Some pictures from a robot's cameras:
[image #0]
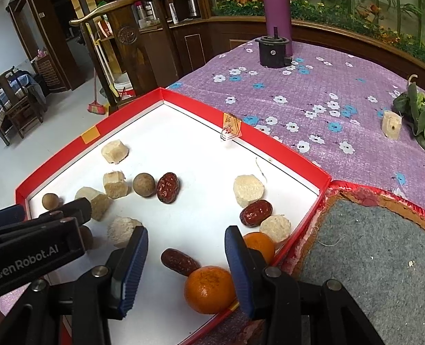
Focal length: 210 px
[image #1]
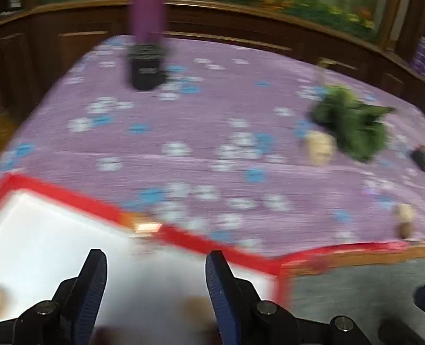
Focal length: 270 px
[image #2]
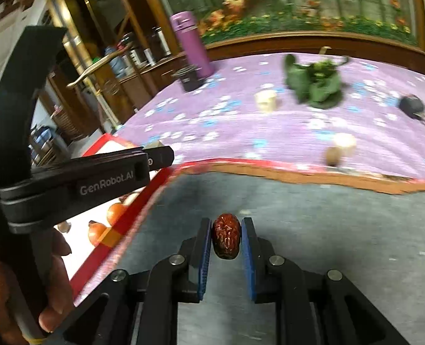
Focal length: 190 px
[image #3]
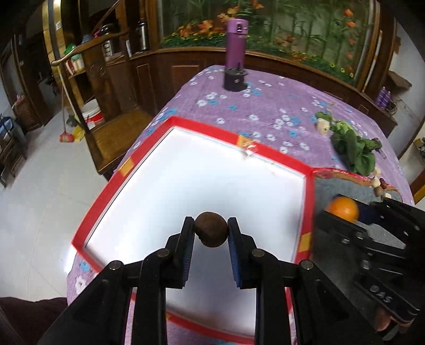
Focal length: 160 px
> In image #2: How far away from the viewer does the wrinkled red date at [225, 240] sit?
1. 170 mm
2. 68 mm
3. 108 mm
3
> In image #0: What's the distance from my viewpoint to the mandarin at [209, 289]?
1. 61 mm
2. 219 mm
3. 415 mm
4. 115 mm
4
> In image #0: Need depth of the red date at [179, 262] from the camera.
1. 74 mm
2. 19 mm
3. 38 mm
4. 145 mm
4
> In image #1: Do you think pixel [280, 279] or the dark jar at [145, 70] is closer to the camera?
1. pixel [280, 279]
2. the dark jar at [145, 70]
1
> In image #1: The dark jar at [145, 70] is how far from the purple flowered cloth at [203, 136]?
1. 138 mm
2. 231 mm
1
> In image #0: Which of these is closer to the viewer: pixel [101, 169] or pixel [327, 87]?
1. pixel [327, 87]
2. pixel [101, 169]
2
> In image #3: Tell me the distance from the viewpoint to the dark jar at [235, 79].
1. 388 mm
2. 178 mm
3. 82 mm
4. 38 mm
1
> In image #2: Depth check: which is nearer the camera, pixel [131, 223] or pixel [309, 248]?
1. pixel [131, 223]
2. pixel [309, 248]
2
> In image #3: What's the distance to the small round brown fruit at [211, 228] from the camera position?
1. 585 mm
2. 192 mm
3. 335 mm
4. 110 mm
4
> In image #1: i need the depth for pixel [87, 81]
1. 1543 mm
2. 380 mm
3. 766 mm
2
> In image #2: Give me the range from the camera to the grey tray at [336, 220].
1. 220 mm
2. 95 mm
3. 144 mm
3
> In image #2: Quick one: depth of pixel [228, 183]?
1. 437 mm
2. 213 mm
2
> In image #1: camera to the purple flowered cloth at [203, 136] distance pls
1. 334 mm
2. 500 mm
1
